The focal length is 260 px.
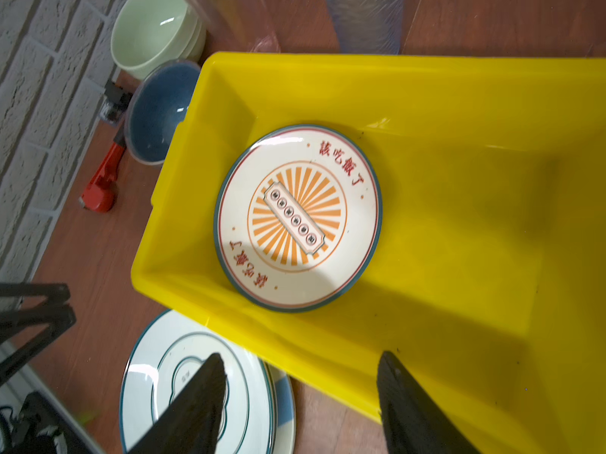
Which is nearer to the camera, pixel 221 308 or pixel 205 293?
pixel 221 308

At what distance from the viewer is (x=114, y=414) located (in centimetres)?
36.1

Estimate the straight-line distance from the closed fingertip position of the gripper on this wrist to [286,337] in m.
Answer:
0.132

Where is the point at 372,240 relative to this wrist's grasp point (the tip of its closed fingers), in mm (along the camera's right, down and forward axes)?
(69, -36, 152)

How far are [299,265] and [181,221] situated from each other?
0.457 feet

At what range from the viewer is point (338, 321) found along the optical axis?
0.884ft

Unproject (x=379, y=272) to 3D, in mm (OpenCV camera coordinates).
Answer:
(78, 44, 264)

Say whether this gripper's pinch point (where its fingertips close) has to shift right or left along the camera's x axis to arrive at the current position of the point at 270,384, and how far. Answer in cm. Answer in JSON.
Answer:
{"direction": "left", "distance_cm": 3.2}

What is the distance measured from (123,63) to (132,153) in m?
0.161

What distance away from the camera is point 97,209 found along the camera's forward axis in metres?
0.420

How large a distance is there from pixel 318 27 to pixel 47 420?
0.672m

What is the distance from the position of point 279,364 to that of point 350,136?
0.774ft

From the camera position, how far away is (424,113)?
0.241 metres

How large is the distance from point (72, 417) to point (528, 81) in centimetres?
65.1

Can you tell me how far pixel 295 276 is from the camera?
27.8cm

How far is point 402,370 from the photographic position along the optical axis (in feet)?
0.265

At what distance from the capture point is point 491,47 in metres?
0.273

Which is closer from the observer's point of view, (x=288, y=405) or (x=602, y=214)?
(x=602, y=214)

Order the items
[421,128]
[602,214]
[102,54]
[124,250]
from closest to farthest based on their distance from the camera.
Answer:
[602,214] < [421,128] < [124,250] < [102,54]

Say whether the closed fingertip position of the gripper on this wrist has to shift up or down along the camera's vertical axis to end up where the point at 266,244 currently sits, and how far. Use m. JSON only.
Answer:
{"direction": "up", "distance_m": 0.029}

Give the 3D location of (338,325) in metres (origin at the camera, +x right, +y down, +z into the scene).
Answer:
(0.037, 0.096, 0.269)

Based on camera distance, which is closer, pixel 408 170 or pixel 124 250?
pixel 408 170

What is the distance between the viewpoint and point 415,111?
0.242 m

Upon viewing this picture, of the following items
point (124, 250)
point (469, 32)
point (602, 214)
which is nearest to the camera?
point (602, 214)

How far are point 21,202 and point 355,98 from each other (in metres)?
0.653

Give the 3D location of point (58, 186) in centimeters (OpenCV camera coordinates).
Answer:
(-52.1, -8.0, 53.4)

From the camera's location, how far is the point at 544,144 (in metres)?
0.225
